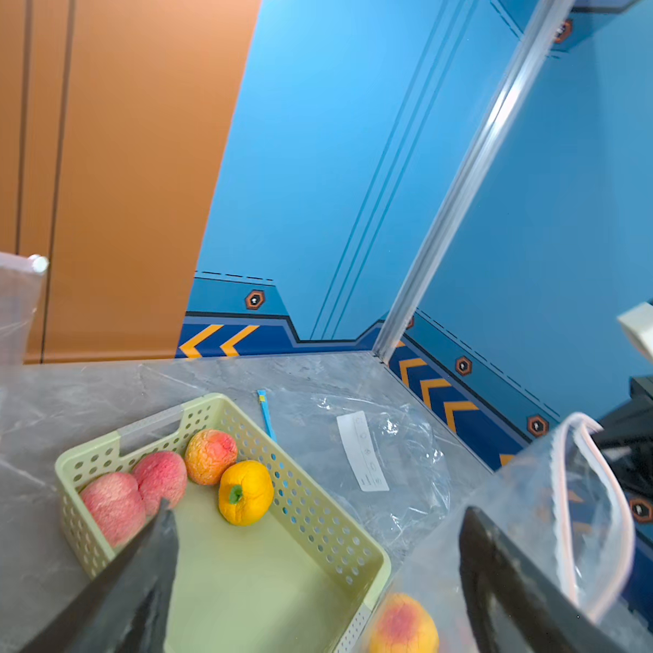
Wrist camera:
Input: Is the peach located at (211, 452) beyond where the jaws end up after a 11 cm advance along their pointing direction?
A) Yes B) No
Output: A
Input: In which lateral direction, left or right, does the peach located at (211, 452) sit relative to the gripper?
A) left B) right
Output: A
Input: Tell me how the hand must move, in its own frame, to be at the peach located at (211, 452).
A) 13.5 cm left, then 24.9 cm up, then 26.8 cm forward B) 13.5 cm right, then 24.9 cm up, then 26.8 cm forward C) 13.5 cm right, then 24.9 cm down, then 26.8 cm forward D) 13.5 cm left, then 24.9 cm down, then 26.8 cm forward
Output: D
